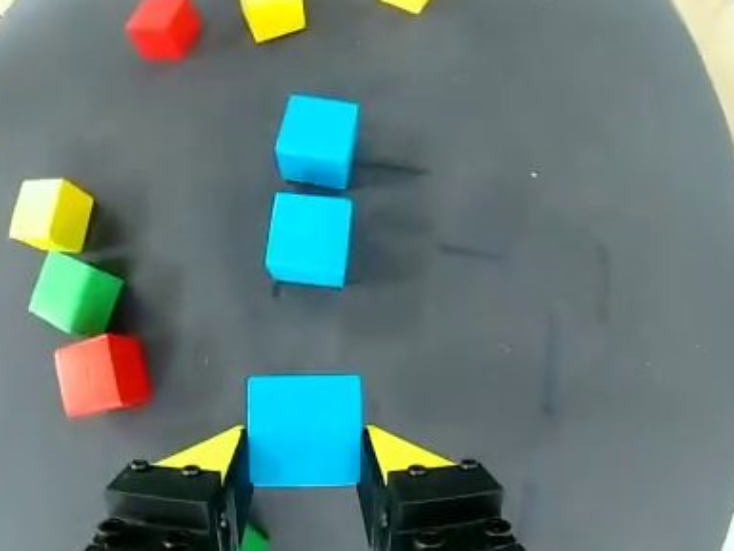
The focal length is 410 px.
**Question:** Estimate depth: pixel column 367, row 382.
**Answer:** 16.9 cm

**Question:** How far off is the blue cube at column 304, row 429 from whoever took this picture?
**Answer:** 10.0 cm

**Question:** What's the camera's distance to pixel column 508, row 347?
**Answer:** 17.6 cm

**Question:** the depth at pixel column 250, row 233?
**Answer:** 17.8 cm

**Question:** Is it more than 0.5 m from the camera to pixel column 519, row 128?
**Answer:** no

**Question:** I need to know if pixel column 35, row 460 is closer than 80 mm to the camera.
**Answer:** no

